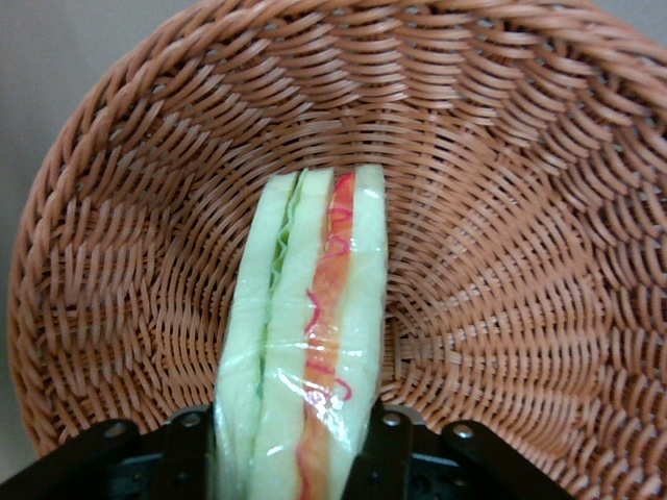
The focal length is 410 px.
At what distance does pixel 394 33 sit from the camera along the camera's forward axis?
0.14m

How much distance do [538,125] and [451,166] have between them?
0.116ft

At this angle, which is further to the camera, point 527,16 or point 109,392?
point 109,392

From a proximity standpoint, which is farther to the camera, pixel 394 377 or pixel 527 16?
pixel 394 377

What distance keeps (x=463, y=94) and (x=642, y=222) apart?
83 mm

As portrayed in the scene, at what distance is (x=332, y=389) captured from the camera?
11.1 centimetres

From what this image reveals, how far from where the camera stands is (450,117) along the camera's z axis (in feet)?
0.56

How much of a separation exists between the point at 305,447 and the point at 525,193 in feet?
0.44

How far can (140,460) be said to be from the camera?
10.5 cm

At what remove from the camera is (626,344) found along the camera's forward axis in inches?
6.87

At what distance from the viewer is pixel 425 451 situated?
0.354 ft

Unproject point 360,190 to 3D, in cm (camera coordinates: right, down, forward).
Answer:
(0.9, -2.4, 14.8)

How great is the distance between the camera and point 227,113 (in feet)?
0.55

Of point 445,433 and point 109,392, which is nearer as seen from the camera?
point 445,433

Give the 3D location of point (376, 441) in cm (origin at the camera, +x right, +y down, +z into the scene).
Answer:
(1.1, 4.8, 10.5)

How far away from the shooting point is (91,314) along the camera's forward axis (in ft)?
0.60

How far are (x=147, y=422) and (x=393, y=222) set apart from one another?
157 mm

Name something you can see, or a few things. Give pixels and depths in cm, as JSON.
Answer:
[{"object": "pale triangular bread sandwich", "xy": [301, 344], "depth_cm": 11.7}]
